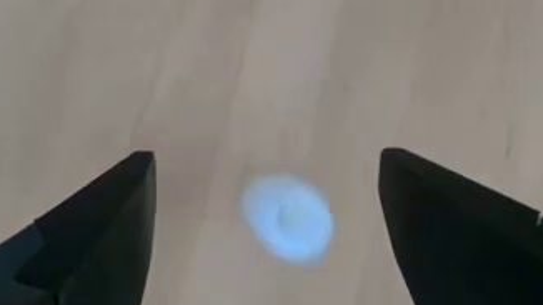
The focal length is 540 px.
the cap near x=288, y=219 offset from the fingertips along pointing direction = 5.9 inches.
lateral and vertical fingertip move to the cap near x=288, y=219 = 1.0 inches right, then 4.6 inches down.
